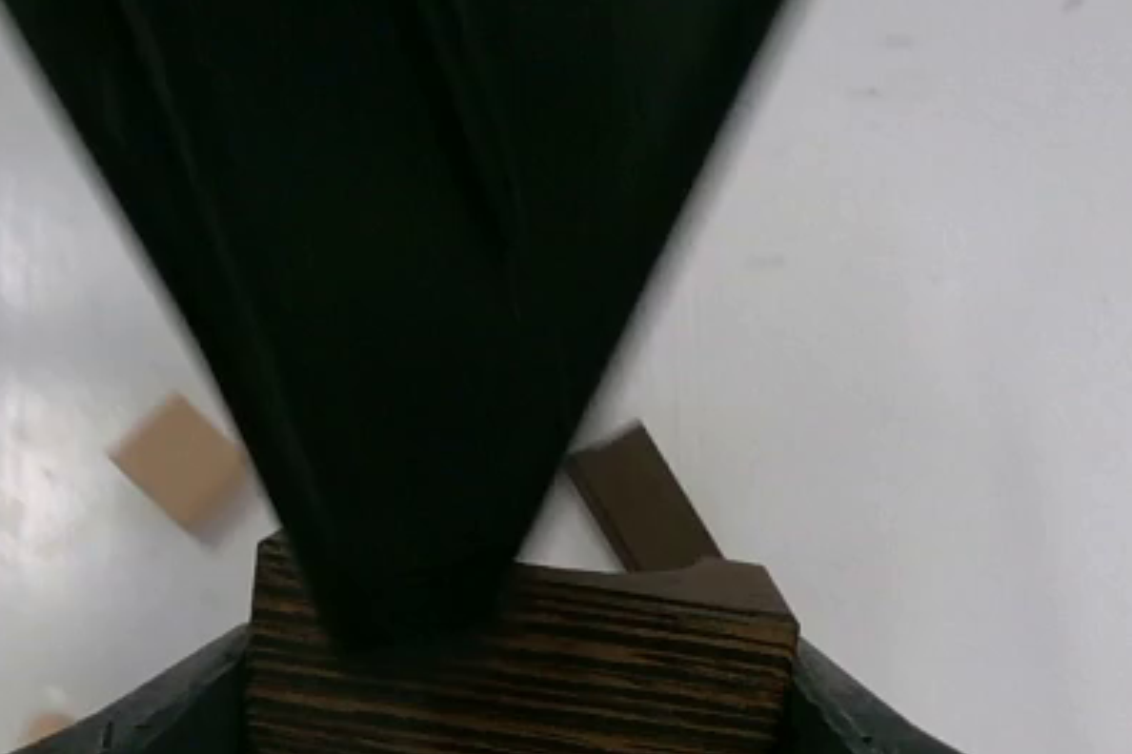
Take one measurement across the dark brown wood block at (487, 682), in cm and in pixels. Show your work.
Actual size ≈ 5.9 cm
Endpoints: (249, 652), (782, 721)
Size in the image = √((782 - 249)² + (721 - 652)²) = 537 px
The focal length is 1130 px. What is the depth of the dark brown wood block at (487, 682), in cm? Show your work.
Distance from the camera = focal length · actual size / size in the image = 1130 · 5.9 / 537 = 12.4 cm
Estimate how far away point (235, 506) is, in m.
0.379
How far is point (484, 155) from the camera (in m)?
0.075
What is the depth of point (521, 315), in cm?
8.0
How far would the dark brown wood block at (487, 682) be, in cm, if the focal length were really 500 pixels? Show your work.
Distance from the camera = focal length · actual size / size in the image = 500 · 5.9 / 537 = 5.5 cm
